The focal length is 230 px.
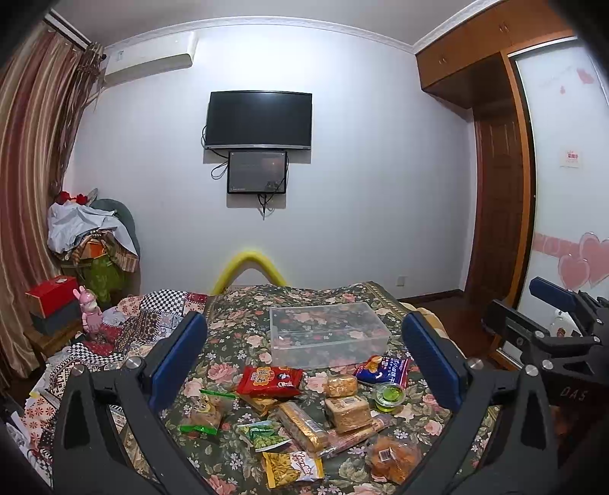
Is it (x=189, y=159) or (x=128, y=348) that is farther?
(x=189, y=159)

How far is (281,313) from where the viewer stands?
55.9cm

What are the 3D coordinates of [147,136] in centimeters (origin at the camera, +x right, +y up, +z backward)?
(-115.8, 80.4, -129.1)

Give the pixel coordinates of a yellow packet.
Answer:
(290,467)

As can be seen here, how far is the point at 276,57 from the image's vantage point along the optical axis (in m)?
1.35

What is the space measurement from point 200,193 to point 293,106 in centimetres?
87.2

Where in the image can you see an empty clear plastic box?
(327,335)

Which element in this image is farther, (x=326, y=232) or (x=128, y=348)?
(x=326, y=232)

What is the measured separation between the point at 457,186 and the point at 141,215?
8.918 ft

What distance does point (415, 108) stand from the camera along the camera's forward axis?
5.358 ft

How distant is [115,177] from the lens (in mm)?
1287

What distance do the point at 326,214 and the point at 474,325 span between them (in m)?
1.57

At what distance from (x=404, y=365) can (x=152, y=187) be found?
1752mm

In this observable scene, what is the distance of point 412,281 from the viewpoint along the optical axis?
196.6 cm

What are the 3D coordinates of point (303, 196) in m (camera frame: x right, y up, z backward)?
(-0.011, 0.346, -1.614)

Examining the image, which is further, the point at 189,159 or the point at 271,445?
the point at 189,159

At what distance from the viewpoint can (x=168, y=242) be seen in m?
1.48

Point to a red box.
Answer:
(51,294)

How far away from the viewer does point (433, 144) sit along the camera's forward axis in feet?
5.68

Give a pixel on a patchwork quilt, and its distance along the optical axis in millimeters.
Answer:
(126, 328), 721 millimeters

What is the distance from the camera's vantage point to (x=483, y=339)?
130.4 cm

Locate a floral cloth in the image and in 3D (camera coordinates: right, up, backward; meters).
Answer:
[236,328], at (-0.183, -0.216, -0.576)

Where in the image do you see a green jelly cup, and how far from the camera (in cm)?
[388, 396], 31.6 cm
